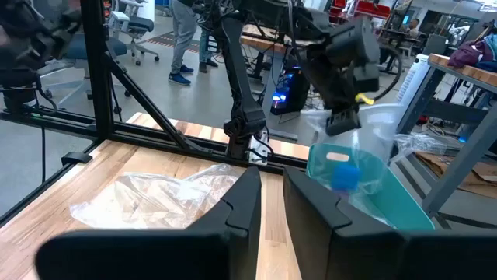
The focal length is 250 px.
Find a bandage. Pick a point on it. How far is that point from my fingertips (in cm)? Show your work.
Where the fingertips would meet: pixel (271, 182), depth ≈ 10.9 cm
Bandage: pixel (344, 178), depth ≈ 60.9 cm
Ahead = object depth − fingertip depth = 60.9 − 10.9 = 50.0 cm
Right of the fingertips ≈ 22.4 cm
Down from the fingertips ≈ 7.5 cm
Straight-line distance = √(ahead² + right² + down²) = √(50.0² + 22.4² + 7.5²) = 55.3 cm
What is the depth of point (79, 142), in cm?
68.5
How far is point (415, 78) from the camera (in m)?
2.563
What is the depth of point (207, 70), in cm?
394.8
